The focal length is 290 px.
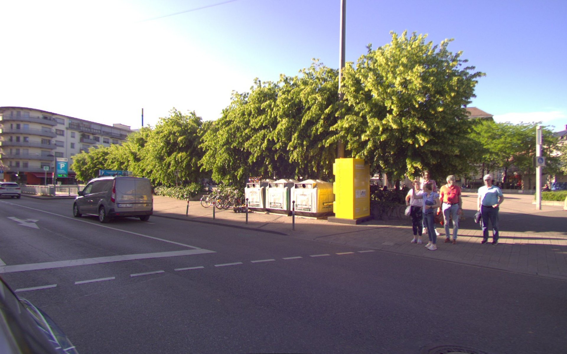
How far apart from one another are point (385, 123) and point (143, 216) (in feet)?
30.6

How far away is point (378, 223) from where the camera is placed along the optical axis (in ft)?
38.5

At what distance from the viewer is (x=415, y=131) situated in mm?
10408

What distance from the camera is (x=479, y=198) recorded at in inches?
316

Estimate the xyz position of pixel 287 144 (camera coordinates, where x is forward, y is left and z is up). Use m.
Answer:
(14.50, -0.40, 1.48)

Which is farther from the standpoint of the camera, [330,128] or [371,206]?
[330,128]

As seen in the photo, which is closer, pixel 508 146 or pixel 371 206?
pixel 371 206

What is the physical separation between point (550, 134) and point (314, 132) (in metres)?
54.6

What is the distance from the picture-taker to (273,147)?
1516cm

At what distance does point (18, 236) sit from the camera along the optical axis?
796cm

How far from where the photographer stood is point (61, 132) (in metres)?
75.5

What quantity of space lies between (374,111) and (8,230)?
42.5 ft

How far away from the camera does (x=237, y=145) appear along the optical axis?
16.6 meters

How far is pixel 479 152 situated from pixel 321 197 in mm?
5975

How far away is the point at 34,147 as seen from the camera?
6916 centimetres

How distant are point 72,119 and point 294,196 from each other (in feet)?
283

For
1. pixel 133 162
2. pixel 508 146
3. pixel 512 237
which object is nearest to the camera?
pixel 512 237

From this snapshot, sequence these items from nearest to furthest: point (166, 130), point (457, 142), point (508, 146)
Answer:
point (457, 142) < point (166, 130) < point (508, 146)

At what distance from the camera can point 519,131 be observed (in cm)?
5188

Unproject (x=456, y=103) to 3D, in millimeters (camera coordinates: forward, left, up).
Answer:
(10072, -6083, 2404)

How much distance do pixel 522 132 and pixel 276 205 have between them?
57.6 m

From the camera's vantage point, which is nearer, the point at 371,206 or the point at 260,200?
the point at 371,206

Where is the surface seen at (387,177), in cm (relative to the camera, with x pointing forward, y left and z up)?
(1362, -500, -5)
